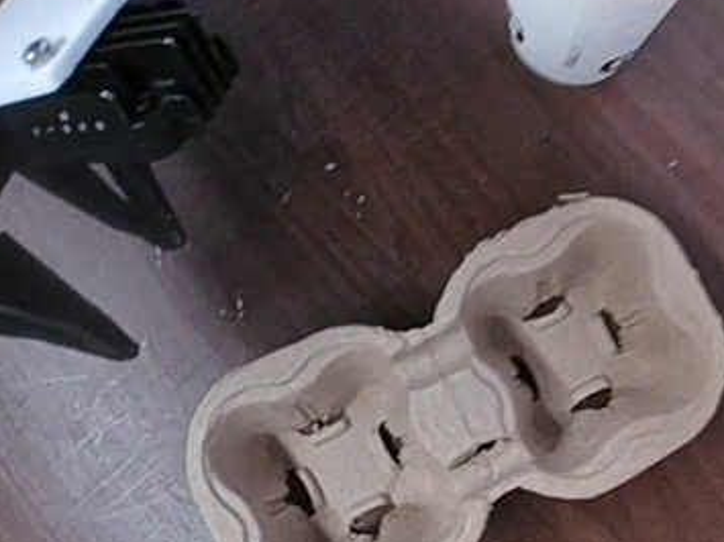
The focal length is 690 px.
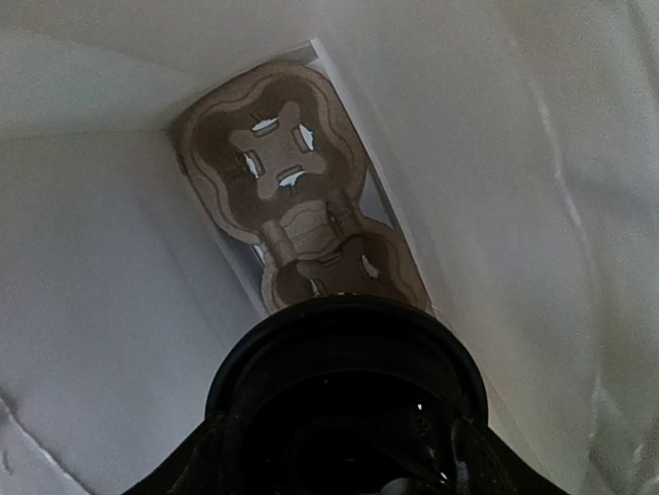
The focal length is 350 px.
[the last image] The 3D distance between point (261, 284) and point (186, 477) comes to 21.2 centimeters.
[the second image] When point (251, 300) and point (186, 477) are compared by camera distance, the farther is point (251, 300).
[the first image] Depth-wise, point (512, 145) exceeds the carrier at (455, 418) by 6.5 centimeters.
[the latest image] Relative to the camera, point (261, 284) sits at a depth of 26.7 centimeters.
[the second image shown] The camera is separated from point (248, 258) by 26.5 centimeters.
